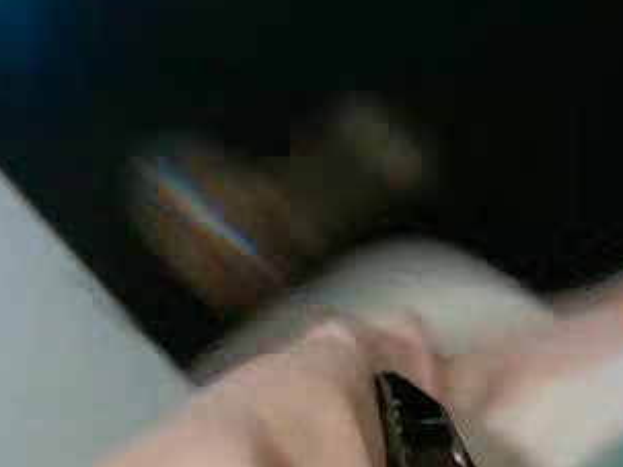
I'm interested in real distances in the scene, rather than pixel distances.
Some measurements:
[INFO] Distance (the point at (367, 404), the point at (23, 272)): 42 centimetres
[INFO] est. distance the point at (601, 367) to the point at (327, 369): 4 centimetres
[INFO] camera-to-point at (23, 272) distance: 48 centimetres
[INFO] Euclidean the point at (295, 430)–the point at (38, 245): 42 centimetres
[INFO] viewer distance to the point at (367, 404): 9 centimetres
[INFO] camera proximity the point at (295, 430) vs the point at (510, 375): The point at (295, 430)
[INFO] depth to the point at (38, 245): 47 centimetres
